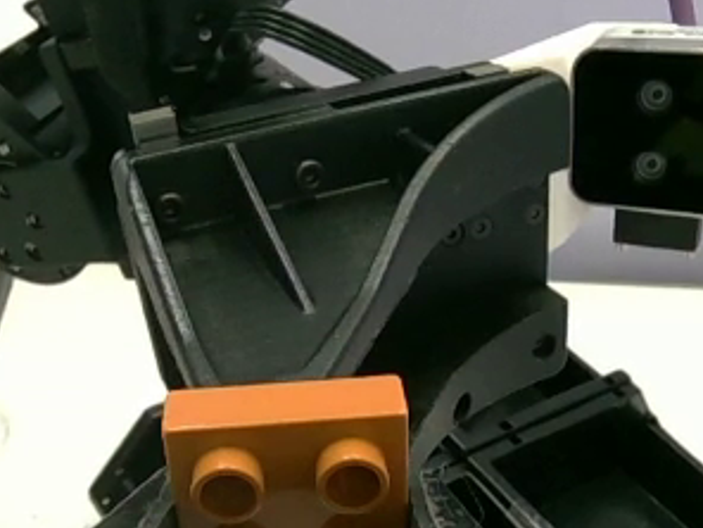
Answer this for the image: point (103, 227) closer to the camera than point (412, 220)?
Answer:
no
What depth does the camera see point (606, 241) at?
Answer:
Maybe 0.827 m.
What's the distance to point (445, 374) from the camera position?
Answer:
Looks like 0.216 m.
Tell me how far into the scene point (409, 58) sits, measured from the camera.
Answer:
Roughly 0.719 m from the viewpoint.
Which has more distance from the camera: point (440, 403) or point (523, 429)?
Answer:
The more distant is point (523, 429).
